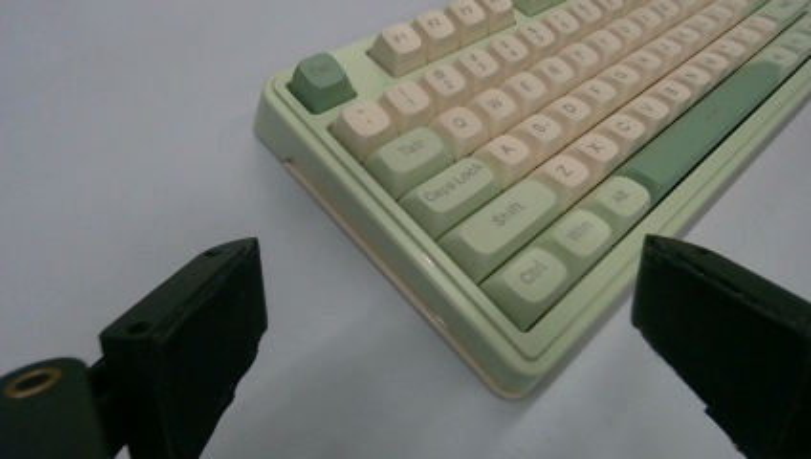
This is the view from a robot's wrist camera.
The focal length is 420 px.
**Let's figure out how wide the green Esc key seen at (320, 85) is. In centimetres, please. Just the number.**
2.0

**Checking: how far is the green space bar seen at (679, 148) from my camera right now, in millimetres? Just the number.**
155

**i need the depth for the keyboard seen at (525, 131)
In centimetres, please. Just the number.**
15.2

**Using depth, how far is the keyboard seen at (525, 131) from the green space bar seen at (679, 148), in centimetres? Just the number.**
6.0

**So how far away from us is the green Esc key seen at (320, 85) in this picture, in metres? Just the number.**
0.147

